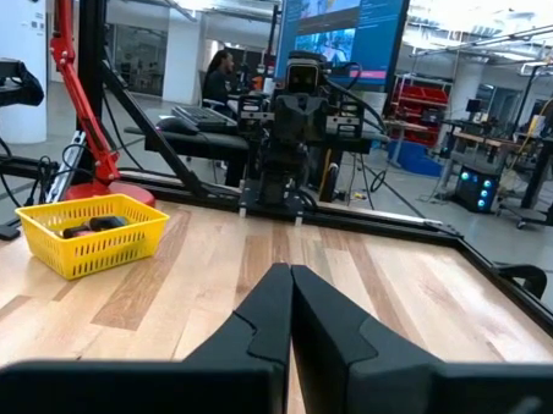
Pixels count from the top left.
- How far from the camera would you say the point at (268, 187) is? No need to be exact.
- 75 centimetres
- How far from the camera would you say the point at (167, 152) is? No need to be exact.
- 72 centimetres
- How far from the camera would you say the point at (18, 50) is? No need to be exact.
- 291 centimetres
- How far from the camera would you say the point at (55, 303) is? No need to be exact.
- 39 centimetres
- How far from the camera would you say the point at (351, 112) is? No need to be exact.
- 59 centimetres
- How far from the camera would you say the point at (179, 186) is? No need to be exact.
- 79 centimetres
